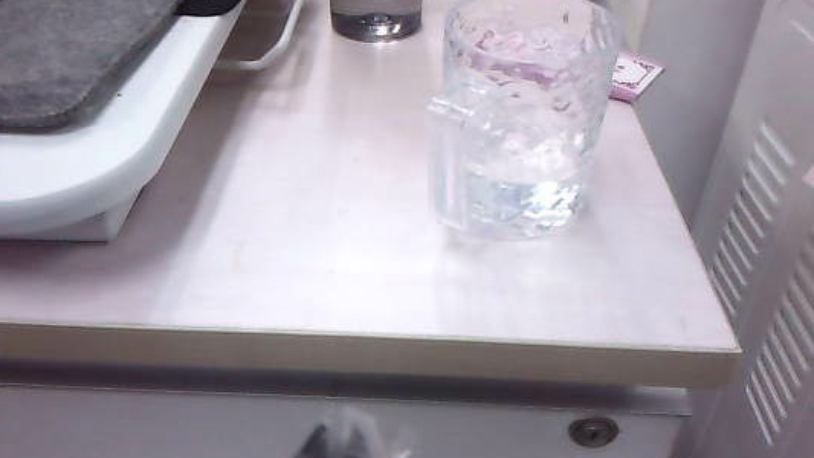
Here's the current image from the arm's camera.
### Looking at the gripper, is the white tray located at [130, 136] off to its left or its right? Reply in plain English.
Relative to my fingers, the white tray located at [130, 136] is on my left.

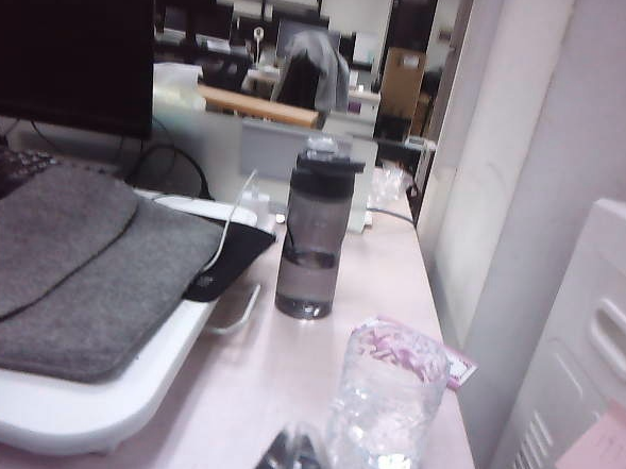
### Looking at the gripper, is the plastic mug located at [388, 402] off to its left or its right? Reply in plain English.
Relative to my fingers, the plastic mug located at [388, 402] is on my right.

